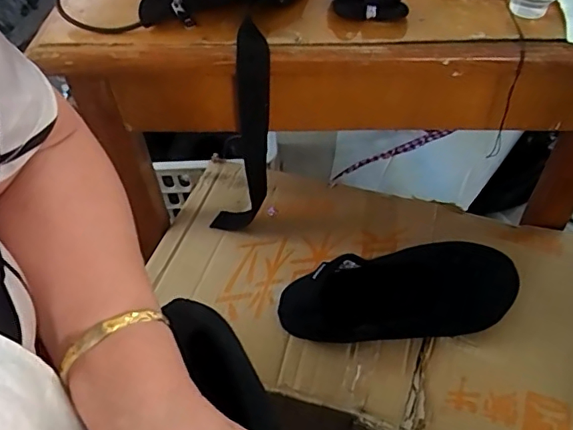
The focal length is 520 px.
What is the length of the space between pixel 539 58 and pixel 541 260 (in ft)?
0.913

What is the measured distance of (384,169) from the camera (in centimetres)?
101.5

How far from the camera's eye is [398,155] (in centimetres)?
100.3

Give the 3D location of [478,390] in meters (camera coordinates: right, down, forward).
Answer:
(0.205, 0.187, 0.546)

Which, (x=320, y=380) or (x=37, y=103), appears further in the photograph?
(x=320, y=380)

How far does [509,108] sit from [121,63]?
0.391 metres

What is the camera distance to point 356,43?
1.552 feet

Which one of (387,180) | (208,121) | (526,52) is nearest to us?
(526,52)

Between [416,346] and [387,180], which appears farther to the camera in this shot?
[387,180]

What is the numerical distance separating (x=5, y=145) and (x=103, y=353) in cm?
11.8

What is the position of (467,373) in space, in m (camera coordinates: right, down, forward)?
(0.196, 0.171, 0.553)

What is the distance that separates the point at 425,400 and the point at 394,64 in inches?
13.91

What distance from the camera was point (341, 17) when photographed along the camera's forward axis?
0.493 metres

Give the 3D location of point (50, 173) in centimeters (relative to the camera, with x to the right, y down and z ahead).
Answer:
(-13.6, -2.4, 30.7)

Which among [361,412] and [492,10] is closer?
[492,10]

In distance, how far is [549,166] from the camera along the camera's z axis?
62.6cm

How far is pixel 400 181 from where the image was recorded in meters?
1.001

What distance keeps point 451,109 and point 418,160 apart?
44.4cm

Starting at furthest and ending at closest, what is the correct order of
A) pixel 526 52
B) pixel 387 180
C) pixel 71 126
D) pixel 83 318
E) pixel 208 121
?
pixel 387 180, pixel 208 121, pixel 526 52, pixel 71 126, pixel 83 318

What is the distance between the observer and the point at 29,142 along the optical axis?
290 mm

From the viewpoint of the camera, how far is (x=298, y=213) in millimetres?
696

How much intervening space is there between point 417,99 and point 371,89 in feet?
0.166

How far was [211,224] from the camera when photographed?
2.329 ft
